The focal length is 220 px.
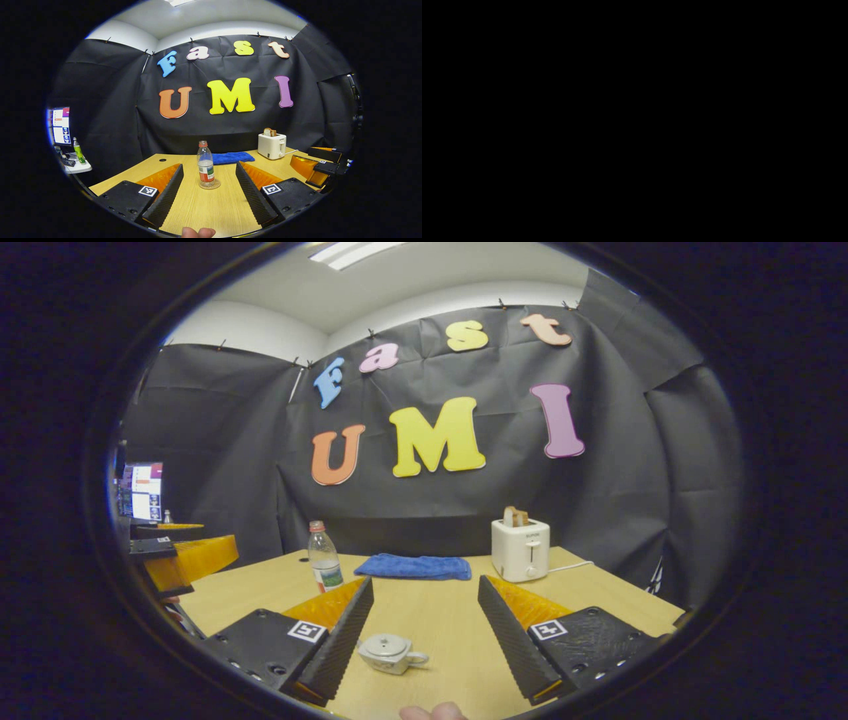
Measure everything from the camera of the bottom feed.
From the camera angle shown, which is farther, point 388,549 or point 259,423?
point 259,423

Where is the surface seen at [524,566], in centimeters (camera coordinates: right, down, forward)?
(24.3, 22.5, 45.0)

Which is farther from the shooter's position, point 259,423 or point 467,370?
point 259,423

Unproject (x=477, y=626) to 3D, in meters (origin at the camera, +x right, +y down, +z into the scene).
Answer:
(0.093, 0.296, 0.309)

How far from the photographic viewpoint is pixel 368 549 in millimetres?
838

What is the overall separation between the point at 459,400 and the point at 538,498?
517 mm

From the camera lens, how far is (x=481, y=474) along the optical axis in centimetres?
72.0

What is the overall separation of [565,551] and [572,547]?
0.152ft

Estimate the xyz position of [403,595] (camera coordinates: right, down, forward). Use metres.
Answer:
(-0.059, 0.309, 0.466)

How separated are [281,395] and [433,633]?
160.3 centimetres

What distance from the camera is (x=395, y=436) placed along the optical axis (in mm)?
854

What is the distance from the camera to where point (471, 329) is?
77.2 cm

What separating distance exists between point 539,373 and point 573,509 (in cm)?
60.2

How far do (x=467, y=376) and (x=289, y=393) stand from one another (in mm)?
1190

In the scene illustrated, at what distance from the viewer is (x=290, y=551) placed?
0.96 metres

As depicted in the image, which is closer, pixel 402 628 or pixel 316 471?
pixel 402 628

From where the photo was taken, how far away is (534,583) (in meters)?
0.44

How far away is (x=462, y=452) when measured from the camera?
2.463ft

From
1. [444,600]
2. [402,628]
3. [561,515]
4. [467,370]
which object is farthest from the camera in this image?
[467,370]

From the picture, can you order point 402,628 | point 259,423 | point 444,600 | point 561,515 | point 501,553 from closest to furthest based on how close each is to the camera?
point 402,628 < point 444,600 < point 501,553 < point 561,515 < point 259,423

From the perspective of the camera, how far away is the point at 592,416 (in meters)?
0.55

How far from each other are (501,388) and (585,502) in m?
0.57

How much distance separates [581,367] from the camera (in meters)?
0.55
